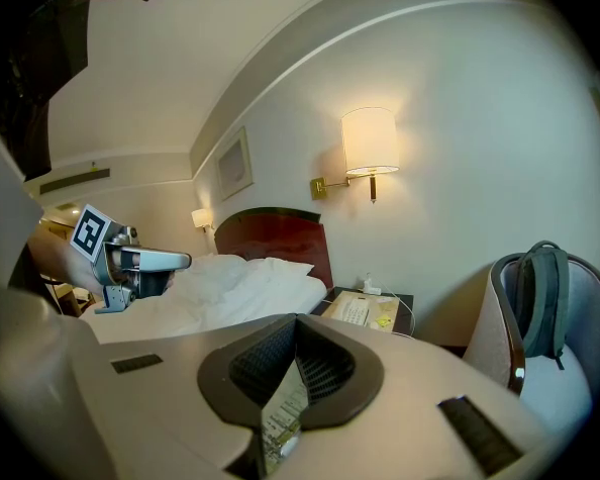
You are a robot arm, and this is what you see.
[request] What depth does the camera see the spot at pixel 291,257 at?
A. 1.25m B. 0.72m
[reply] A
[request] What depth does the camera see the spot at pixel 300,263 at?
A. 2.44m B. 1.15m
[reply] B
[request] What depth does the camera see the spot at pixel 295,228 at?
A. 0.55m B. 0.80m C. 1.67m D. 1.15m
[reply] D
